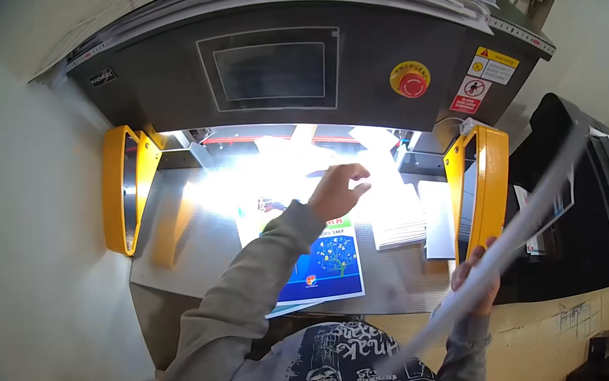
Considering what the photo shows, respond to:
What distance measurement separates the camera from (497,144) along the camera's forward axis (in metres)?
0.343

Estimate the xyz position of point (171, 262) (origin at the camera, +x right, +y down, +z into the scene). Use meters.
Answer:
(-0.379, 0.193, 0.613)

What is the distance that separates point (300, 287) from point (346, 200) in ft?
0.687

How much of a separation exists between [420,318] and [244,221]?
1.337 meters

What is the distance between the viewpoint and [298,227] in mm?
353

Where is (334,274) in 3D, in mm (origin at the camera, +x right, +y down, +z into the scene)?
(60, 168, 481)

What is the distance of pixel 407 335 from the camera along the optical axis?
44.23 inches

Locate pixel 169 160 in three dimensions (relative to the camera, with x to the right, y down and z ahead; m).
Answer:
(-0.367, -0.085, 0.607)

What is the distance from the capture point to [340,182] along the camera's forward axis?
397 mm

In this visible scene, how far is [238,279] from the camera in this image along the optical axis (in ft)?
1.070

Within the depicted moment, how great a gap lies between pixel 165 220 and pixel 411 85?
68.6 cm

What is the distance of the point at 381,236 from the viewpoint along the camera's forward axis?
0.511 meters

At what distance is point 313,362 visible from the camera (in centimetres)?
26.0

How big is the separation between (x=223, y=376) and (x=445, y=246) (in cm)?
49.4

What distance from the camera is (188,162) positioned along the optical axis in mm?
620

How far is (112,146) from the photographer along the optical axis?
41.8cm

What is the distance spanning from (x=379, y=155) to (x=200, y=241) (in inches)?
20.70

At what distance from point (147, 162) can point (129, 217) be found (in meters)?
0.205
